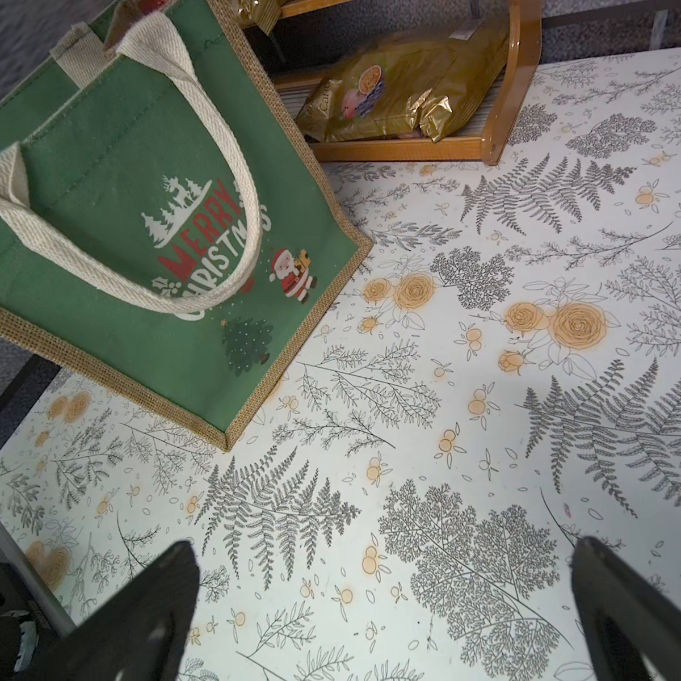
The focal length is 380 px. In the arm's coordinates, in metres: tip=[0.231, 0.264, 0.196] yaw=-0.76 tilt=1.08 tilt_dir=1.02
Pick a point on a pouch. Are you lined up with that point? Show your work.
Pouch: at (113, 248)
Where the gripper would land if lowered straight down: (487, 591)
Offset right in the image ≈ -0.187 m
Offset up in the image ≈ 0.171 m
Image right, in the arm's axes = (cos(yaw), sin(yaw)) = (cos(-0.76), sin(-0.76)) = (0.725, -0.689)
Image up, in the arm's axes = (-sin(yaw), cos(yaw)) = (0.689, 0.725)
Move = offset right × image right + offset up × image up = -0.187 × (0.725, -0.689) + 0.171 × (0.689, 0.725) = (-0.018, 0.253) m
New position = tip + move = (0.231, 0.264) + (-0.018, 0.253) = (0.213, 0.517) m
Length of the move = √((-0.018)² + 0.253²) = 0.254 m
Lined up (within 0.02 m)? 0.254 ≥ 0.02, so no
